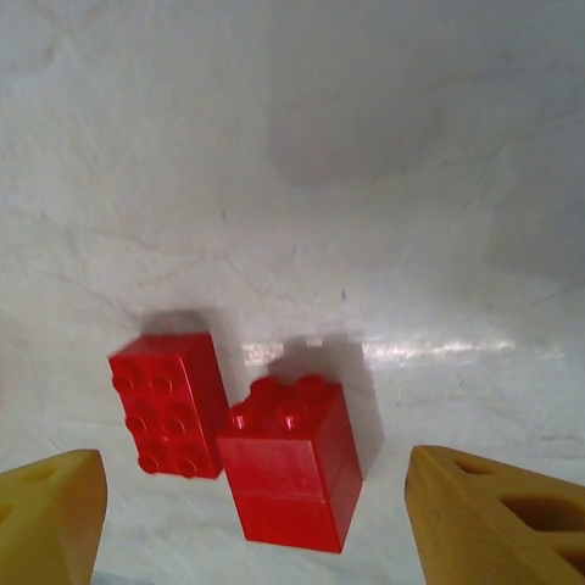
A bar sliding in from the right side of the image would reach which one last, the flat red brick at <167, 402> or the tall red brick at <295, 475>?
the flat red brick
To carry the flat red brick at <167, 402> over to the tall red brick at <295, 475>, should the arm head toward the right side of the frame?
yes
